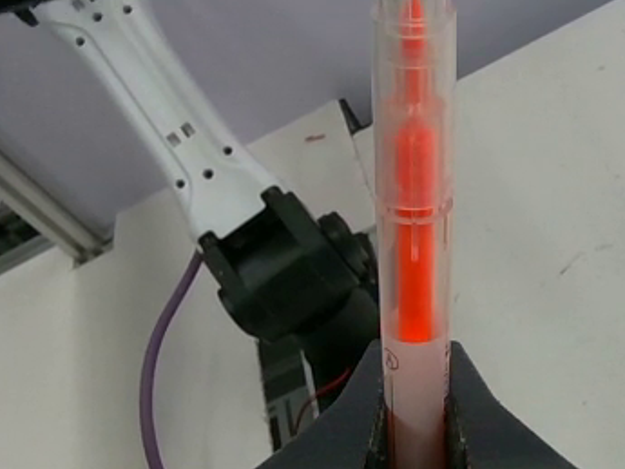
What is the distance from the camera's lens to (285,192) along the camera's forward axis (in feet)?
1.411

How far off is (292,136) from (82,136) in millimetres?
198

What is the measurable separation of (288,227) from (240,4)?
0.310 metres

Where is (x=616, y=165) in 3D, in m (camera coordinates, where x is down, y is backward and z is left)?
(-0.053, -0.518, -0.232)

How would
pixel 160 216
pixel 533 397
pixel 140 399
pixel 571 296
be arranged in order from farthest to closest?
pixel 160 216 → pixel 140 399 → pixel 571 296 → pixel 533 397

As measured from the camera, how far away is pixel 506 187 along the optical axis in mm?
562

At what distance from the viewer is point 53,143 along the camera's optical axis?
0.723 metres

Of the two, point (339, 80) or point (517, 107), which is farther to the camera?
point (339, 80)

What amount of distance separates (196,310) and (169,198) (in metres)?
0.163

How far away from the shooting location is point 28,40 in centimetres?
65.1

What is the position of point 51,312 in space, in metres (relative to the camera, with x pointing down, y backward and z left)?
(0.077, -0.744, 0.253)

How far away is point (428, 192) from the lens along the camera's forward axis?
0.274 ft

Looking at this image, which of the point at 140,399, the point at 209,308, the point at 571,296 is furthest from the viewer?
the point at 209,308

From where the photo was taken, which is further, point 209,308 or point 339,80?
point 339,80

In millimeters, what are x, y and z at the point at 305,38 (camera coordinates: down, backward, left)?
(-183, -683, 5)

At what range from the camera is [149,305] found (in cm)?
67.4

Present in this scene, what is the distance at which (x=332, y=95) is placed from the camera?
72.8 cm

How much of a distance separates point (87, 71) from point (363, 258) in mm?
363

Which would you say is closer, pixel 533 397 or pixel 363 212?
pixel 533 397

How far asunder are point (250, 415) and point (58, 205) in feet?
1.103

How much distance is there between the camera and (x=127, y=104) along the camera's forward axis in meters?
0.442

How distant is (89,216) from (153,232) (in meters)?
0.084

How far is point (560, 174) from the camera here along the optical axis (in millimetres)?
542
